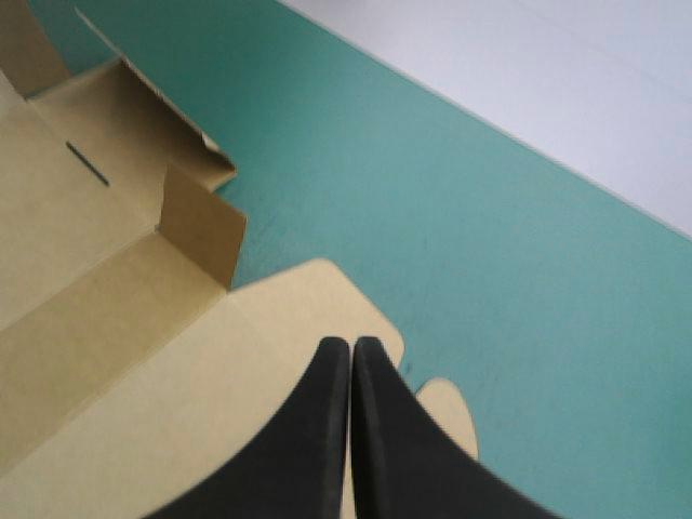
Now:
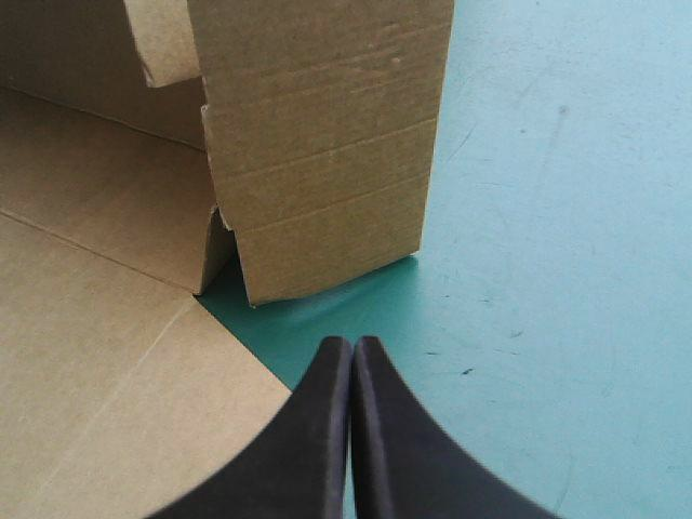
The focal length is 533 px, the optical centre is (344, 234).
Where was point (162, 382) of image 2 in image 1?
out of view
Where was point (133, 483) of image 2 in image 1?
out of view
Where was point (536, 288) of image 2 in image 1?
out of view
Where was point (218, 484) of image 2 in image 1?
on the gripper
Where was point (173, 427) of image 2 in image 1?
out of view
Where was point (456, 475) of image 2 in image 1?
on the gripper
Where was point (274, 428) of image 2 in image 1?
on the gripper
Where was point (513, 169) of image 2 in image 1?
hidden
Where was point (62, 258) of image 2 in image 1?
out of view
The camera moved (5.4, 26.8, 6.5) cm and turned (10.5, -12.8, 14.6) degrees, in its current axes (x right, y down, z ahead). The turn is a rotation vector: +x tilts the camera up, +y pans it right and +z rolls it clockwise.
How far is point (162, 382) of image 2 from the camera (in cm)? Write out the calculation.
Match in image 1: out of view, so can't triangulate
Estimated depth: about 26.3 cm
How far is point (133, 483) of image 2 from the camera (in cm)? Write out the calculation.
Match in image 1: out of view, so can't triangulate
Estimated depth: about 23.5 cm
